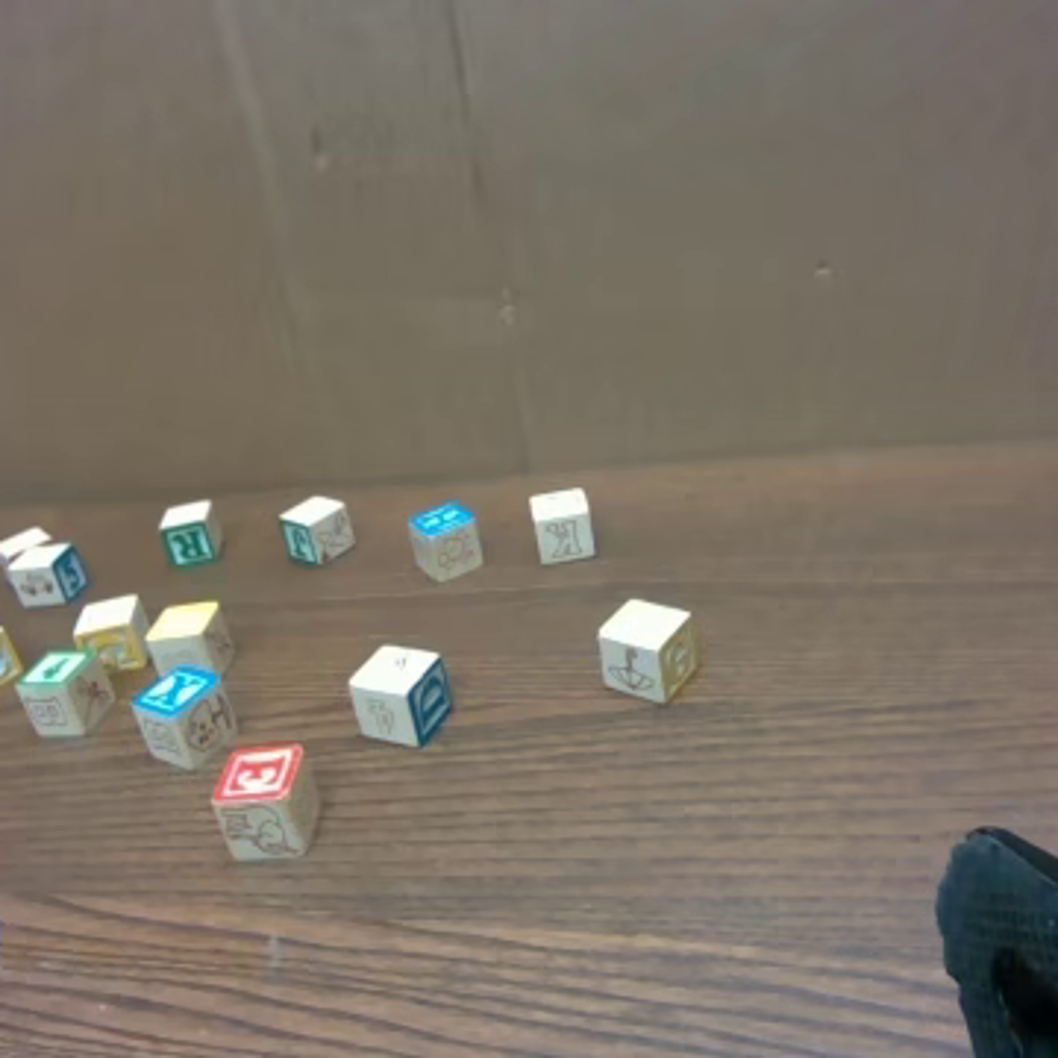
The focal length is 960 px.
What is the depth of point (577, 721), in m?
0.401
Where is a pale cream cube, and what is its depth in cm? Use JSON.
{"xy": [559, 509], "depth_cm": 51.7}
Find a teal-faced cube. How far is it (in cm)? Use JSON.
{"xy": [186, 715], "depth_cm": 41.1}
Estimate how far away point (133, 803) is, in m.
0.407
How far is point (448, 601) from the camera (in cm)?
51.1
